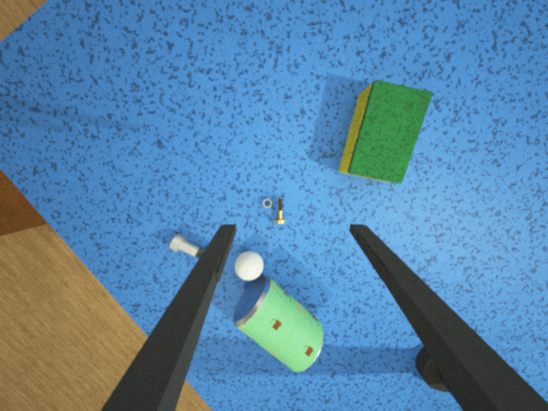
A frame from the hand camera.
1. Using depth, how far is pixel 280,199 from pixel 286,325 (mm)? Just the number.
159
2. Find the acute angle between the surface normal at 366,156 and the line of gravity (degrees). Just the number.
0
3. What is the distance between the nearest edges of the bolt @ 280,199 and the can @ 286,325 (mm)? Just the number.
77
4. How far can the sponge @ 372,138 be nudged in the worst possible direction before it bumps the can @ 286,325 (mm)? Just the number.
172
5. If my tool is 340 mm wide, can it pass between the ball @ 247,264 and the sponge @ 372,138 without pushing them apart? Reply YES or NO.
NO.
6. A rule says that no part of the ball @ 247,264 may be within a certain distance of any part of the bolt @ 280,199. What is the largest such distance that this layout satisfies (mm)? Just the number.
51
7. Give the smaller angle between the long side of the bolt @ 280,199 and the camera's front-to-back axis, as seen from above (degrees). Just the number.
3
